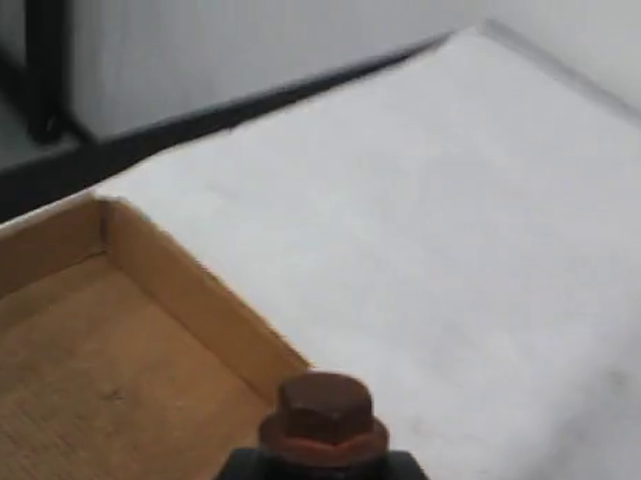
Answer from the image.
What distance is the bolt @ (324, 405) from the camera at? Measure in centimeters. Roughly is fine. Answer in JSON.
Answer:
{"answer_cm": 10}
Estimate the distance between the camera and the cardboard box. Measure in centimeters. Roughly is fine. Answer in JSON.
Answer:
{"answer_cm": 33}
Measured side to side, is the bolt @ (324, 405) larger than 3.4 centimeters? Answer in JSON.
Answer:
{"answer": false}
